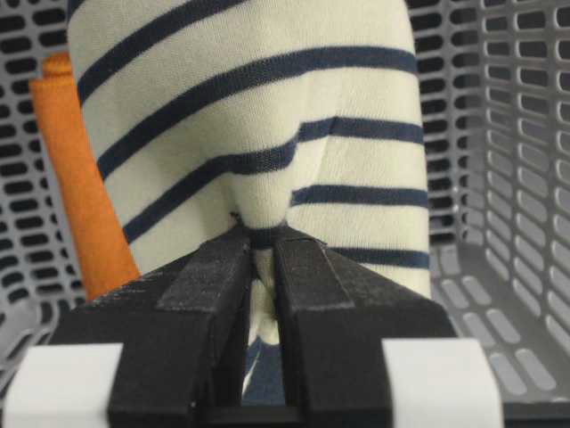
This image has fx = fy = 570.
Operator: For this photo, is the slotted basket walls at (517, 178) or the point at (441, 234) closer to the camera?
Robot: slotted basket walls at (517, 178)
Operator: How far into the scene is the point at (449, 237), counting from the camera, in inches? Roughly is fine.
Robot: 17
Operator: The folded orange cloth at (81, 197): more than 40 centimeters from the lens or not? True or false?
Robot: false
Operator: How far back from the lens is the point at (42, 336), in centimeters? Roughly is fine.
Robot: 44
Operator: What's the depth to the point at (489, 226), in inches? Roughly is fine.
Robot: 16
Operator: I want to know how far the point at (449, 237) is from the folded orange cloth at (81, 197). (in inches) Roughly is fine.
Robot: 11
